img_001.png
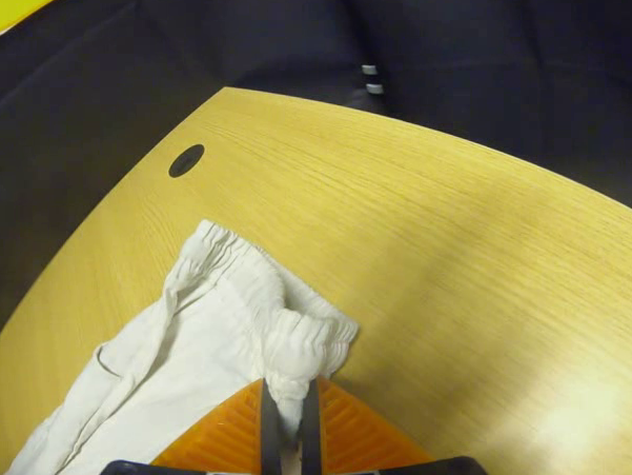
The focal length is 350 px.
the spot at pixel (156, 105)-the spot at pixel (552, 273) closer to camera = the spot at pixel (552, 273)
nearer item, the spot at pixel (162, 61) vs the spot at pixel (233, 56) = the spot at pixel (162, 61)
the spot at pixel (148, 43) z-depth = 39.9 cm
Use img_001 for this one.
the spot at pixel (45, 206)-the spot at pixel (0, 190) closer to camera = the spot at pixel (0, 190)
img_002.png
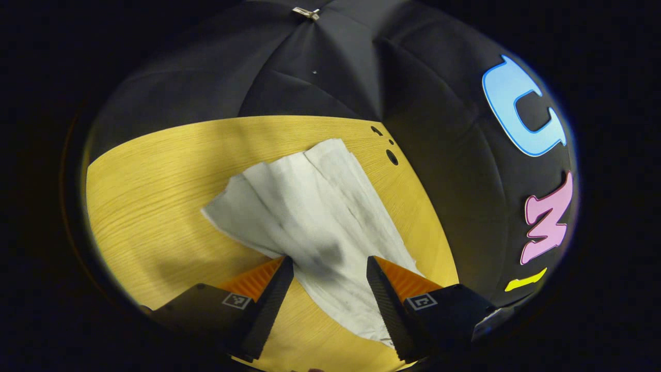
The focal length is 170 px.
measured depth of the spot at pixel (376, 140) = 40.2 cm
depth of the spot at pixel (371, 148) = 35.8 cm
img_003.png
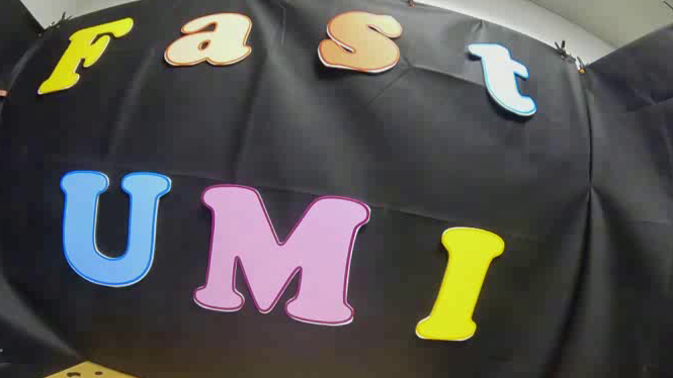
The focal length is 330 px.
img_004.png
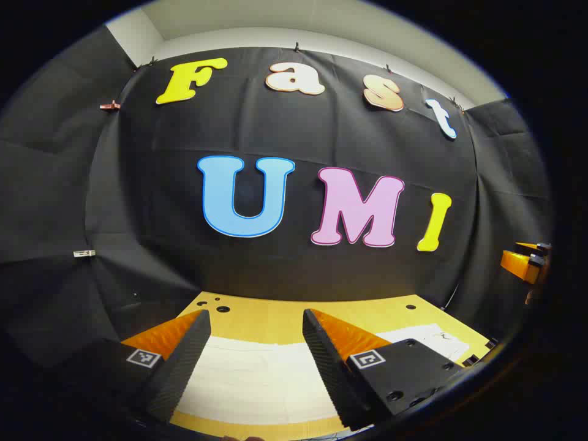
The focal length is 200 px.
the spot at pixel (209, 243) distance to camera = 67.1 cm
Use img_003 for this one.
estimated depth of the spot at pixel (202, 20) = 77.7 cm
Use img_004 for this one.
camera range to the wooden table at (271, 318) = 64.6 cm
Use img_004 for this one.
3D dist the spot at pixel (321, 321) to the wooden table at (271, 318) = 62.5 cm
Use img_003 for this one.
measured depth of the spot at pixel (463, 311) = 73.0 cm
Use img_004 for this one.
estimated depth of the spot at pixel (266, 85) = 57.6 cm
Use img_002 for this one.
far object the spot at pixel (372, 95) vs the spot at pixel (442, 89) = the spot at pixel (372, 95)
